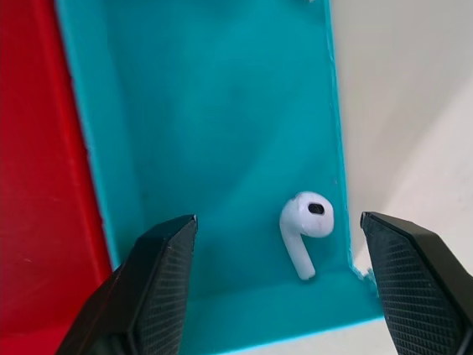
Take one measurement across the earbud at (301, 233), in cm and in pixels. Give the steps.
Physical span: about 2.8 cm
Edge pixels: (291, 260), (317, 194)
Span in pixels = sqrt((317 - 291)^2 + (260 - 194)^2) = 71 px
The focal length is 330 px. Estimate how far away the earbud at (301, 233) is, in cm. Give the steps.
Distance = focal length * physical span / span in pixels = 330 * 2.8 / 71 = 13.0 cm
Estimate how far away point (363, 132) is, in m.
0.143
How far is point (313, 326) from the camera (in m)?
0.113
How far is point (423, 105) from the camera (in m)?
0.152
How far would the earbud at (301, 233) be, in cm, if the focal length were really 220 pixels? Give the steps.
Distance = focal length * physical span / span in pixels = 220 * 2.8 / 71 = 8.7 cm
